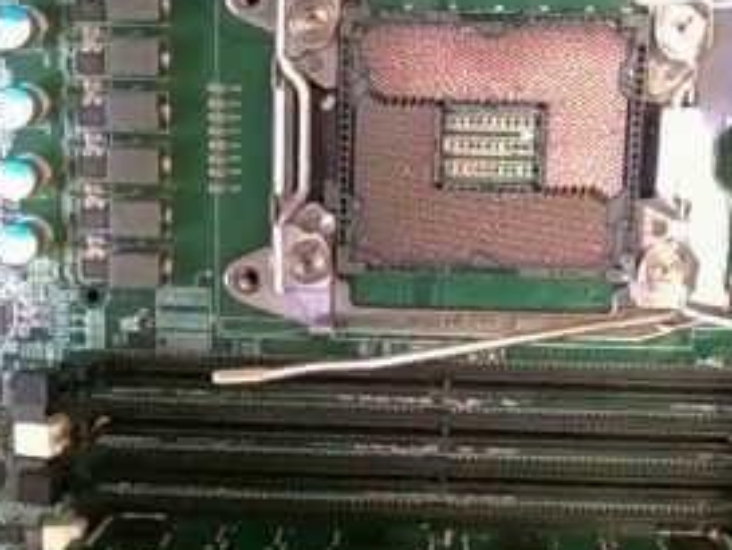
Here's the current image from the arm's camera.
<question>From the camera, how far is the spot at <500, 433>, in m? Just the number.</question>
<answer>0.216</answer>
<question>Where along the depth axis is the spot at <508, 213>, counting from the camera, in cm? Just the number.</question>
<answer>20.9</answer>
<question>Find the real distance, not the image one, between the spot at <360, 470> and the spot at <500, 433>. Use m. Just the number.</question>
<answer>0.030</answer>
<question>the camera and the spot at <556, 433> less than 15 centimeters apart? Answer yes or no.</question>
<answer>no</answer>
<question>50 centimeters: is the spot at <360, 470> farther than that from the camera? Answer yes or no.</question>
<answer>no</answer>
